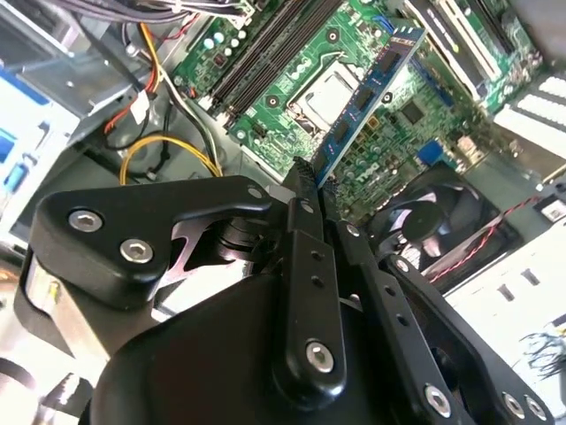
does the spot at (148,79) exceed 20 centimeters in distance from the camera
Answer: Yep.
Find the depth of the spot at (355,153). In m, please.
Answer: About 0.350 meters.
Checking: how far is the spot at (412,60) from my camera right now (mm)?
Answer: Its depth is about 307 millimeters.
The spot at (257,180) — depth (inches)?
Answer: Roughly 14.2 inches.
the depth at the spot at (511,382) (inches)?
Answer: 3.3 inches from the camera.
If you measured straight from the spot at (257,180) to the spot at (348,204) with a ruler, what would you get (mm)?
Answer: Looks like 102 millimeters.
